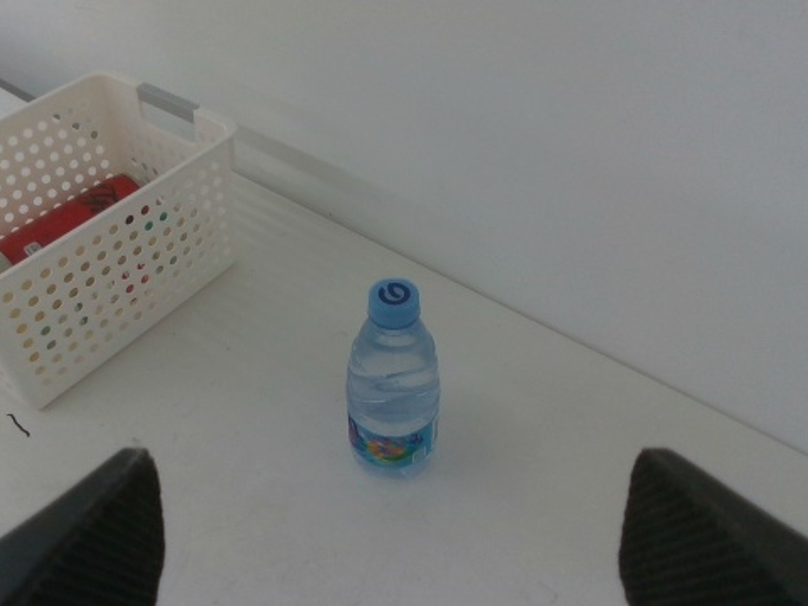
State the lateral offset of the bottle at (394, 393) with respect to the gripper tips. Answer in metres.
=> Right: 0.019 meters.
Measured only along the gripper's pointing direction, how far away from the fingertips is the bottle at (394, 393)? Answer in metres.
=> 0.328 meters.
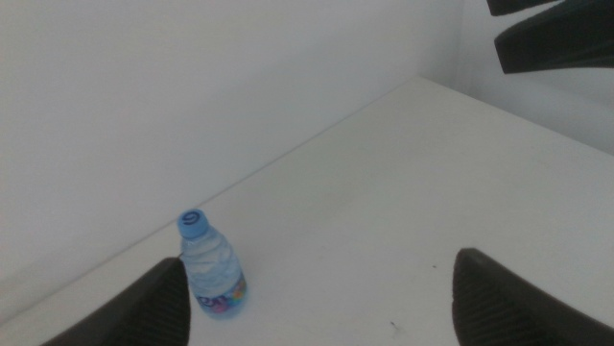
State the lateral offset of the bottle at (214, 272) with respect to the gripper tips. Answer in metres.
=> Left: 0.111 meters.
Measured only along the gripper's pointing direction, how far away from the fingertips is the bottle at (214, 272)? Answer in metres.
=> 0.333 meters.
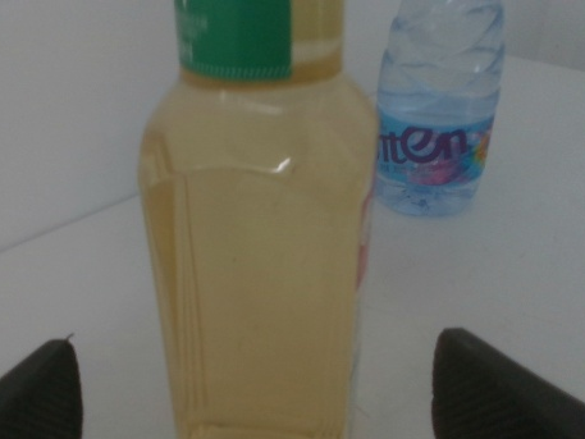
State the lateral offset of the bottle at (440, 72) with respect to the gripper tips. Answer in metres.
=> Right: 0.101 meters.
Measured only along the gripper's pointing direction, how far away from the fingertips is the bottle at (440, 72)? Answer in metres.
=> 0.204 meters.
